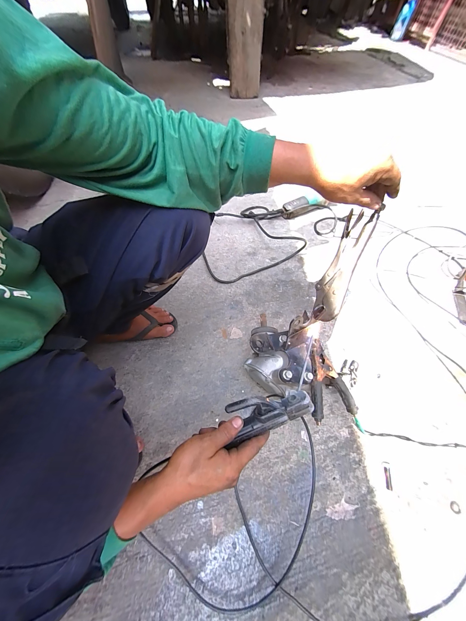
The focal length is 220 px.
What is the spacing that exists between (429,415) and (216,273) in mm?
682

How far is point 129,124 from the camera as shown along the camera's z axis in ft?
0.78

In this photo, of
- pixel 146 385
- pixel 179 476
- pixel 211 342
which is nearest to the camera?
pixel 179 476

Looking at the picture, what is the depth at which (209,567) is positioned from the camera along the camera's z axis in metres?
0.38

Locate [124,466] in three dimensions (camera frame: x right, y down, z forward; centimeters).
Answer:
(-8.4, 12.0, 16.9)

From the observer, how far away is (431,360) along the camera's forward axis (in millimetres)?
592

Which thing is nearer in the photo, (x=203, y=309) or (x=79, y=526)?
(x=79, y=526)

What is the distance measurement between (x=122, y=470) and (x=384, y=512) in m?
0.53

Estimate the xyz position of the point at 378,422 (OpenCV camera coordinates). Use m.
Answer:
(0.341, 0.261, 0.514)

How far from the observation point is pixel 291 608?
1.185 feet

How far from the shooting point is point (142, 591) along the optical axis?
0.37 meters

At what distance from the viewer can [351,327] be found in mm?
656

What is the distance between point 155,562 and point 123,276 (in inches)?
19.61

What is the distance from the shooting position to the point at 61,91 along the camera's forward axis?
0.19 metres

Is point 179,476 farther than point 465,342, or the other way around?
point 465,342

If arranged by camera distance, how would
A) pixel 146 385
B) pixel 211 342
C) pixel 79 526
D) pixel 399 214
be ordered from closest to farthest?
pixel 79 526 → pixel 146 385 → pixel 211 342 → pixel 399 214

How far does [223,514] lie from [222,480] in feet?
0.78

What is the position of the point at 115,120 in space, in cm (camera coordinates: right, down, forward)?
(-12.1, -19.6, 22.7)

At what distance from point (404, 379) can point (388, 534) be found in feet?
1.06

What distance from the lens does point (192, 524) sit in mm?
409

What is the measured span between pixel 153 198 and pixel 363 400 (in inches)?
24.30

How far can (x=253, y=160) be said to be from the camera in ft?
0.97

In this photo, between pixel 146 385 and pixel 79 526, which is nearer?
pixel 79 526
